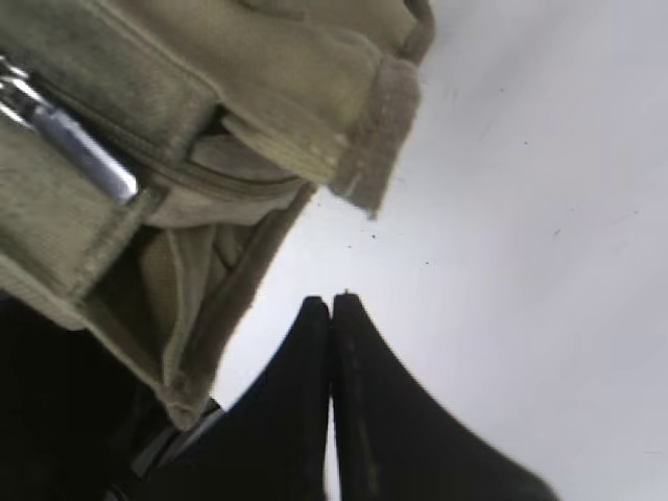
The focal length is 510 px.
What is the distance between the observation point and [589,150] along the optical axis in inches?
11.09

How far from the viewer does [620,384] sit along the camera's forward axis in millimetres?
309

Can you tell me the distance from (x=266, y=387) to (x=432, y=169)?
23.0cm

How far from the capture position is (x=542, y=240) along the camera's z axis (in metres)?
0.295

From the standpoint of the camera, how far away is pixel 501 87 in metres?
0.279

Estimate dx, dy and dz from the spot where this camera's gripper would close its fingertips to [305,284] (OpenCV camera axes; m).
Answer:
(-0.018, 0.007, 0.196)

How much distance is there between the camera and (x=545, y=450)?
0.324m

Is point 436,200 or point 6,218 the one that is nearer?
point 6,218

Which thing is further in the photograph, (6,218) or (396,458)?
(6,218)

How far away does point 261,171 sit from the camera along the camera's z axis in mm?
128

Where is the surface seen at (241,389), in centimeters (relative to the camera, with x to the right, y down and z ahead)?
(-6.2, 10.4, 33.9)

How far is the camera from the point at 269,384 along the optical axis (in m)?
0.082

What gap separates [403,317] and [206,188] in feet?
0.710

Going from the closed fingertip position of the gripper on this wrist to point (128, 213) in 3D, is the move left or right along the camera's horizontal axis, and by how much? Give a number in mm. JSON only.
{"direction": "left", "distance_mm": 45}

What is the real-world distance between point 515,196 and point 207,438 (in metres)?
0.257

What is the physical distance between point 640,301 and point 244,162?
269mm

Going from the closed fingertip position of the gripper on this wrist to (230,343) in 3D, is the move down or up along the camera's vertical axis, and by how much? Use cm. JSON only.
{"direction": "down", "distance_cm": 4.7}

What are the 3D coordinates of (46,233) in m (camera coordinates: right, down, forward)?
(-0.067, 0.000, 0.119)

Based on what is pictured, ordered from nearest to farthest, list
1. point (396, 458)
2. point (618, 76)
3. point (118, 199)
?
point (396, 458) → point (118, 199) → point (618, 76)

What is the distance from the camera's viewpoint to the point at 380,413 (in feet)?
0.241

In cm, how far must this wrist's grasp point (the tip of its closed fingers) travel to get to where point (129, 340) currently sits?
5.1

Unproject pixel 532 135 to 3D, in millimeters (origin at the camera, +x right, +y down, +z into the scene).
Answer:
(108, -53, 283)

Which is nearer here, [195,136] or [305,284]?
[195,136]

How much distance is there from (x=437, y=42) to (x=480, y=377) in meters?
0.199

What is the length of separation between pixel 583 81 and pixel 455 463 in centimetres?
26.6

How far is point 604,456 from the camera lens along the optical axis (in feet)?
1.052

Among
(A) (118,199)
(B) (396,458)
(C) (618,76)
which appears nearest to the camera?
(B) (396,458)
